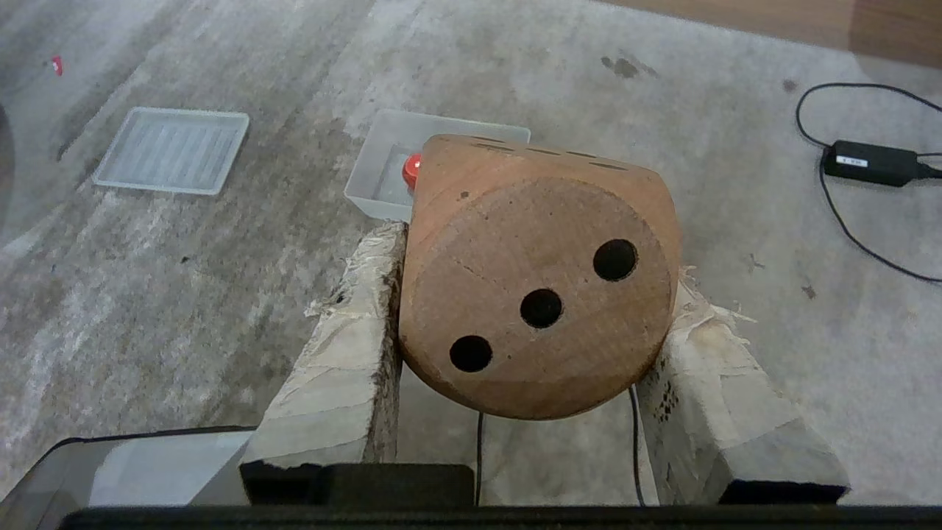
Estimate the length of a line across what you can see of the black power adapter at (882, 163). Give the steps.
True size: about 5.7 cm
Endpoints: (879, 183), (885, 146)
Apparent size = sqrt((885 - 879)^2 + (183 - 146)^2) = 37 px
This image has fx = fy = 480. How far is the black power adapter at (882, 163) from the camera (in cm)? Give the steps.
Distance = focal length * true size / apparent size = 480 * 5.7 / 37 = 73.9 cm
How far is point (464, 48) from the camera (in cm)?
93.2
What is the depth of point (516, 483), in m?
0.617
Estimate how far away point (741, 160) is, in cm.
76.7
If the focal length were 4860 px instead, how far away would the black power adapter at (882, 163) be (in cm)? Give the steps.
Distance = focal length * true size / apparent size = 4860 * 5.7 / 37 = 748.7 cm
